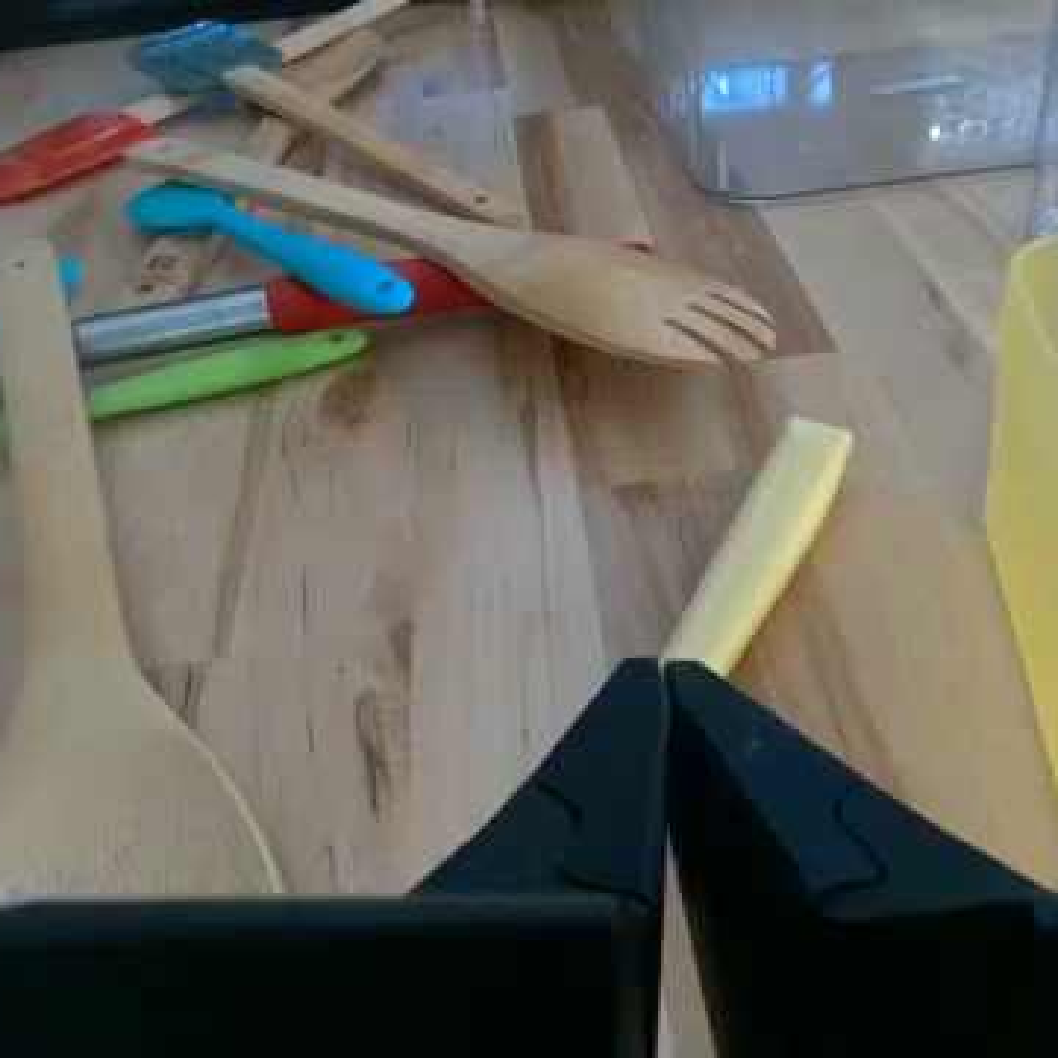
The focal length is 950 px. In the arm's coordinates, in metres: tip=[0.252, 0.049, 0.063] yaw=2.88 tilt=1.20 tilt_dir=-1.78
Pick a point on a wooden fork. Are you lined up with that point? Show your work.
Wooden fork: at (506, 271)
Spot straight below the gripper: (696, 993)
Gap right in the picture ≈ -0.040 m
Gap up in the picture ≈ 0.199 m
Picture right, in the arm's axes = (cos(yaw), sin(yaw)) = (cos(2.88), sin(2.88)) = (-0.966, 0.259)
Picture up, in the arm's axes = (-sin(yaw), cos(yaw)) = (-0.259, -0.966)
Move = gap right × picture right + gap up × picture up = -0.040 × (-0.966, 0.259) + 0.199 × (-0.259, -0.966) = (-0.013, -0.203) m
Target = tip + move = (0.252, 0.049) + (-0.013, -0.203) = (0.239, -0.154) m
Distance to move = √((-0.013)² + (-0.203)²) = 0.203 m
Lined up (within 0.02 m)? 0.203 ≥ 0.02, so no
